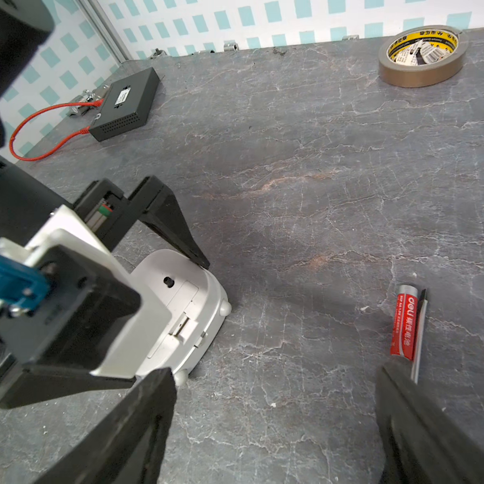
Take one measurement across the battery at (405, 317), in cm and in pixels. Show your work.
Actual size ≈ 4.7 cm
Opposite edges: (401, 355), (410, 285)
Size in pixels = √((410 - 401)² + (355 - 285)²) = 71 px
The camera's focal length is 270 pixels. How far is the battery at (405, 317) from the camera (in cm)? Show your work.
Depth = focal length × actual size / size in pixels = 270 × 4.7 / 71 = 17.9 cm
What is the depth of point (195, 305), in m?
0.22
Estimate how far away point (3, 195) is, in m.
0.15
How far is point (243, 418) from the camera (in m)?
0.20
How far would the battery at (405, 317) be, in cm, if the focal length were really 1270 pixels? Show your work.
Depth = focal length × actual size / size in pixels = 1270 × 4.7 / 71 = 84.1 cm
